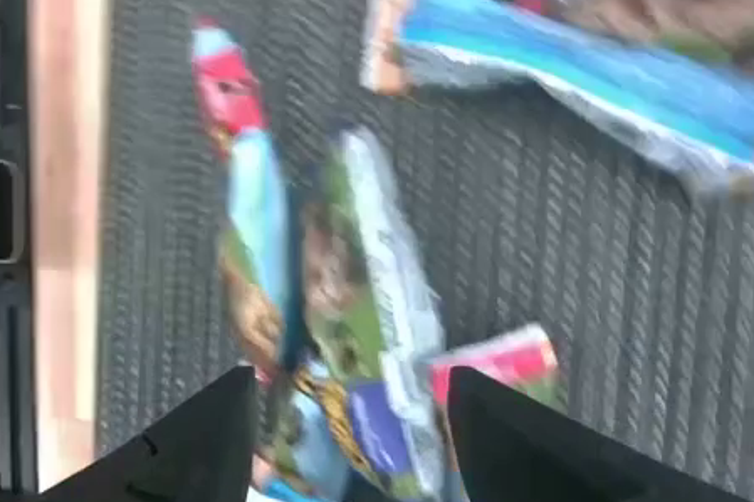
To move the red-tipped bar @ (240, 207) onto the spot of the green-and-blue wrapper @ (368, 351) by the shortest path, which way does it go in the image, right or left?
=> right
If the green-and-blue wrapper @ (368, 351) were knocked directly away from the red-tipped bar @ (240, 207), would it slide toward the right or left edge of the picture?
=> right
